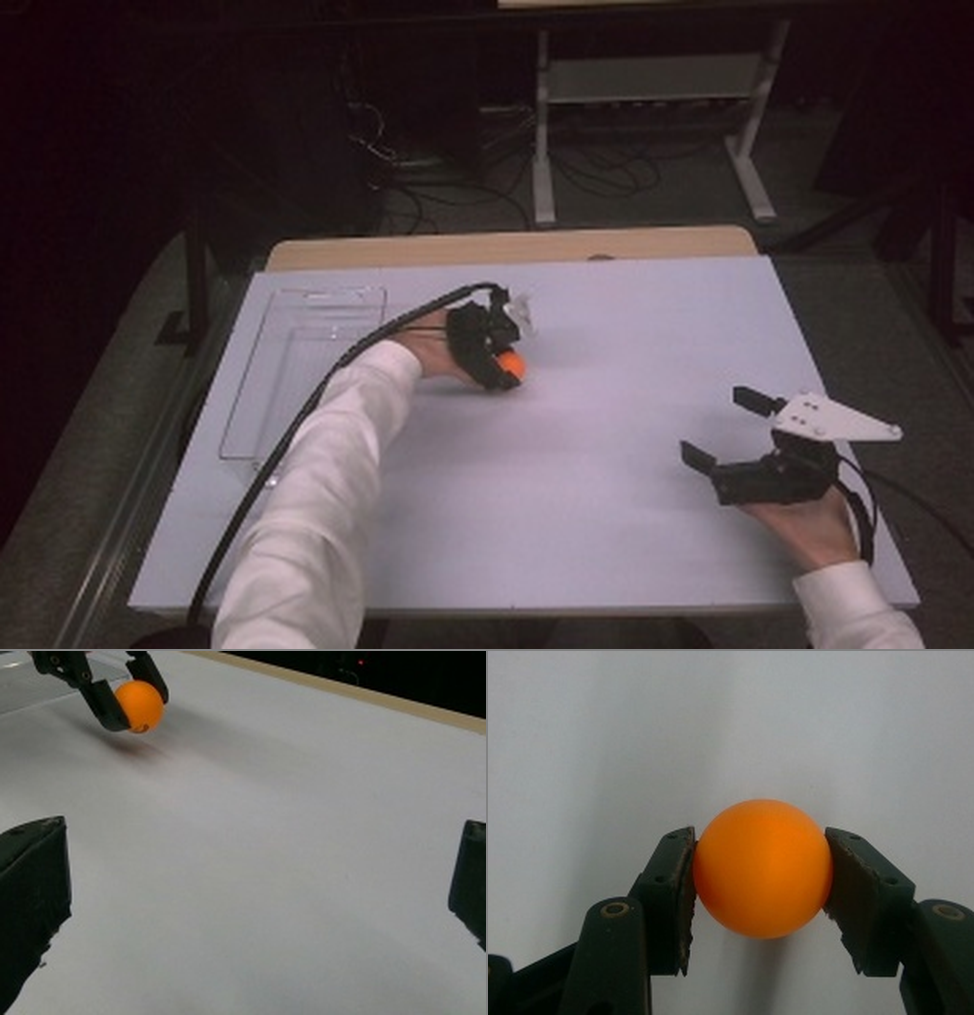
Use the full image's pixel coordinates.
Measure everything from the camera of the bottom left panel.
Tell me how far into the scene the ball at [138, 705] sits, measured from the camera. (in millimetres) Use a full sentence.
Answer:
The depth of the ball at [138, 705] is 289 mm.
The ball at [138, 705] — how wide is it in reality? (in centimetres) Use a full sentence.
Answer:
A gripper closing on the ball at [138, 705] needs an opening of about 3.0 cm.
